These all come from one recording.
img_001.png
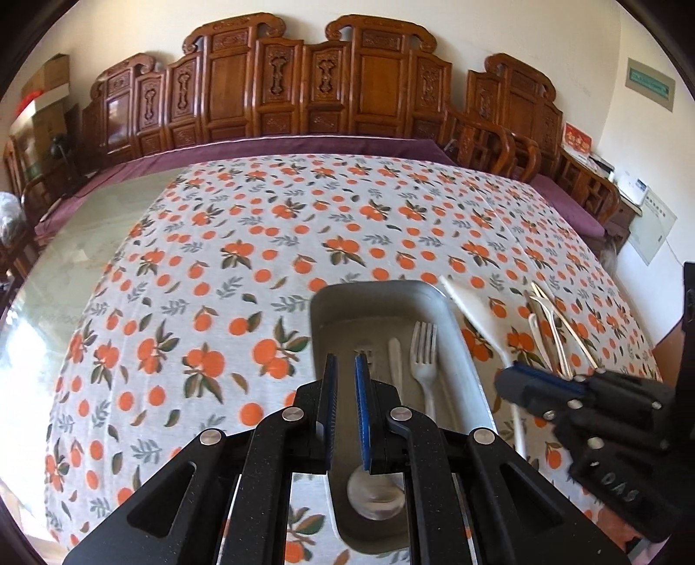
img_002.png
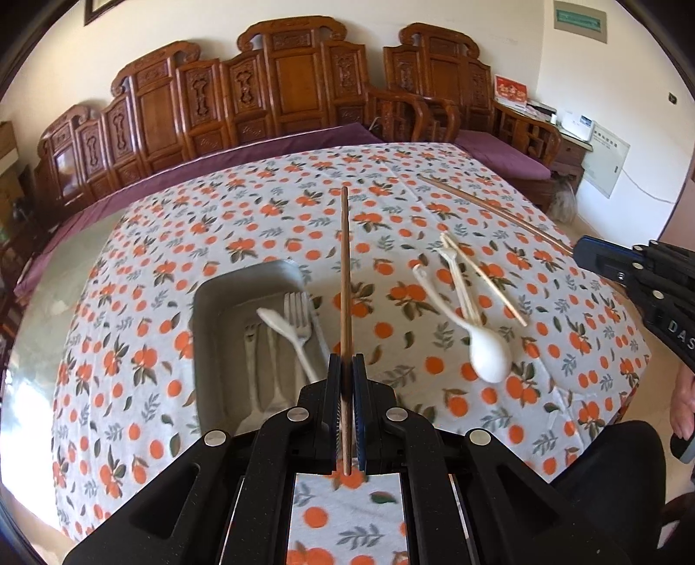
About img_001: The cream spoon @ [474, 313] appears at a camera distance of 0.28 m.
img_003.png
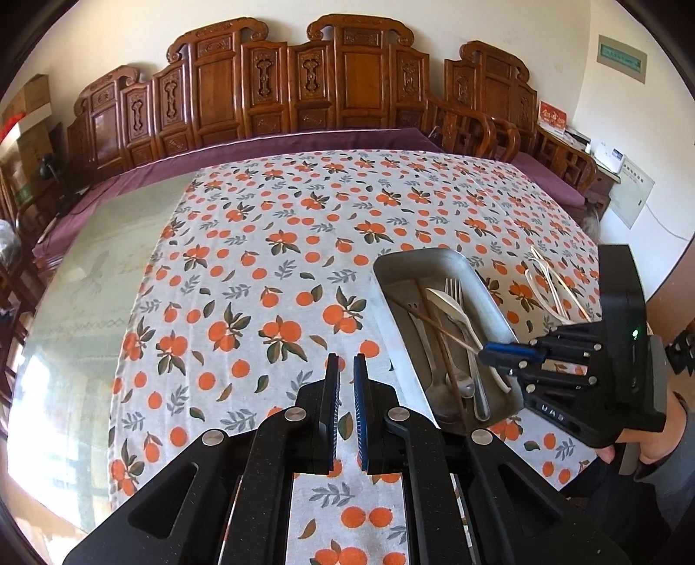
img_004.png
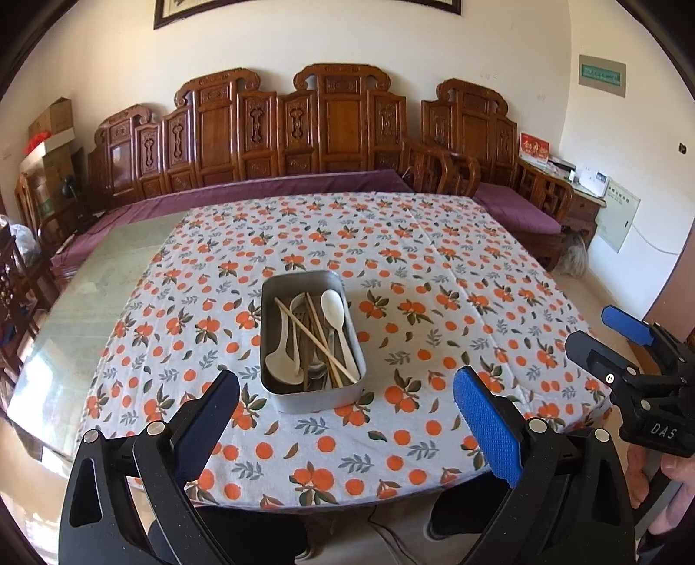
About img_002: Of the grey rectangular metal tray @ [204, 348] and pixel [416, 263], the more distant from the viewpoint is pixel [416, 263].
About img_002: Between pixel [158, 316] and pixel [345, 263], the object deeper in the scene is pixel [158, 316].
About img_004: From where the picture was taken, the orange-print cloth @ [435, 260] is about 0.55 m away.
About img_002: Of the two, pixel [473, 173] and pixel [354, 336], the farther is pixel [473, 173].
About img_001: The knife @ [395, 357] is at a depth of 0.24 m.
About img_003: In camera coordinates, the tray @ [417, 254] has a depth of 0.31 m.
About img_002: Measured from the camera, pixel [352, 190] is 0.48 m away.
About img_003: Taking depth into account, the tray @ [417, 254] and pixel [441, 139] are 1.04 m apart.
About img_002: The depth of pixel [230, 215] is 0.45 m.
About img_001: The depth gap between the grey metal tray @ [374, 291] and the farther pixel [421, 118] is 0.79 m.
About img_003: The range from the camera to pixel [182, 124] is 0.93 m.
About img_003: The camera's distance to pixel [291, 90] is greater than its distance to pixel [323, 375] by 0.70 m.
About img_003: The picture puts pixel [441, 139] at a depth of 1.03 m.
